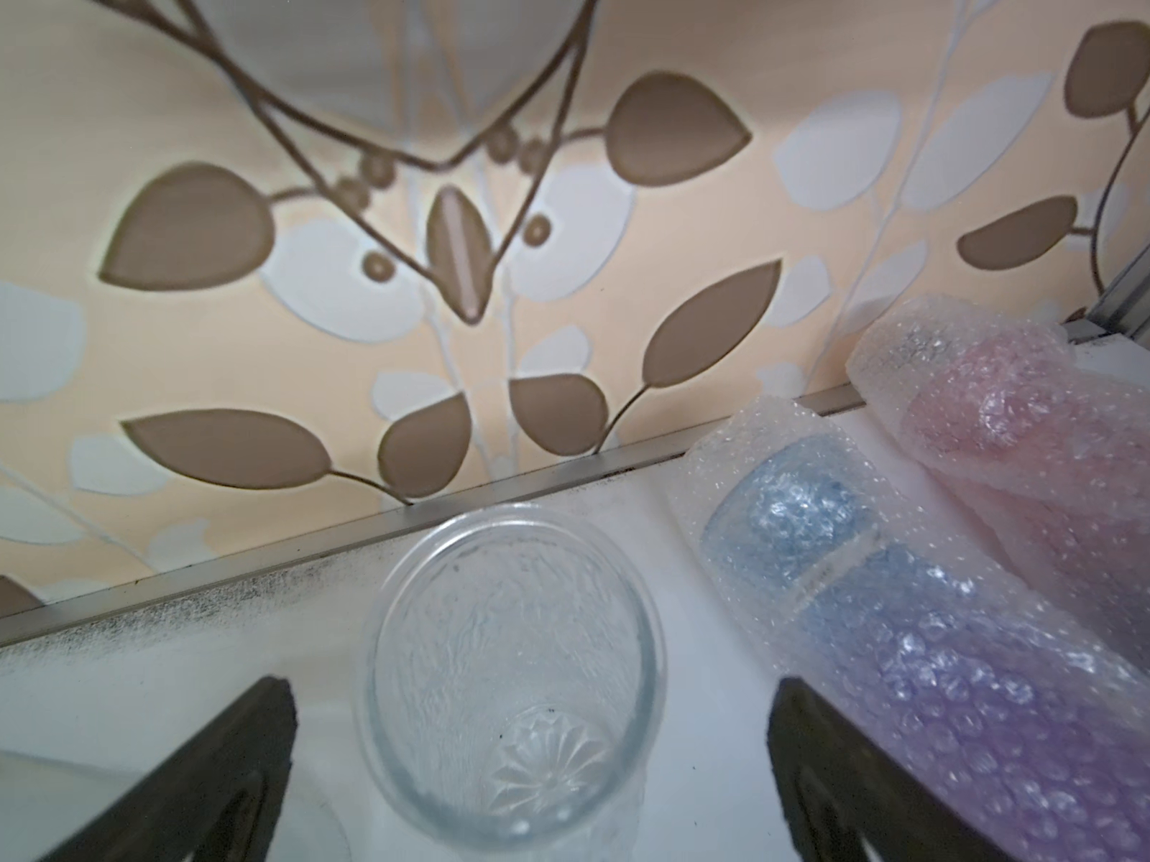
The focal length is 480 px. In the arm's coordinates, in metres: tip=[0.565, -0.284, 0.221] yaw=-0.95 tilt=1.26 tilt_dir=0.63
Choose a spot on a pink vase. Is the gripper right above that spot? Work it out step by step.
Pink vase: at (1039, 417)
Where the gripper would land: (551, 849)
Gap right in the image ≈ 0.279 m
Gap up in the image ≈ 0.162 m
Image right, in the arm's axes = (cos(yaw), sin(yaw)) = (cos(-0.95), sin(-0.95)) = (0.582, -0.813)
Image up, in the arm's axes = (-sin(yaw), cos(yaw)) = (0.813, 0.582)
Move = gap right × image right + gap up × image up = 0.279 × (0.582, -0.813) + 0.162 × (0.813, 0.582) = (0.294, -0.133) m
New position = tip + move = (0.565, -0.284) + (0.294, -0.133) = (0.859, -0.417) m
Distance to move = √(0.294² + (-0.133)²) = 0.323 m
Lined up (within 0.02 m)? 0.323 ≥ 0.02, so no
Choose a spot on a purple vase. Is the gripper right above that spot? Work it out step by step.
Purple vase: at (925, 634)
Where the gripper would land: (551, 849)
Gap right in the image ≈ 0.154 m
Gap up in the image ≈ 0.051 m
Image right, in the arm's axes = (cos(yaw), sin(yaw)) = (cos(-0.95), sin(-0.95)) = (0.582, -0.813)
Image up, in the arm's axes = (-sin(yaw), cos(yaw)) = (0.813, 0.582)
Move = gap right × image right + gap up × image up = 0.154 × (0.582, -0.813) + 0.051 × (0.813, 0.582) = (0.131, -0.096) m
New position = tip + move = (0.565, -0.284) + (0.131, -0.096) = (0.696, -0.380) m
Distance to move = √(0.131² + (-0.096)²) = 0.162 m
Lined up (within 0.02 m)? 0.162 ≥ 0.02, so no
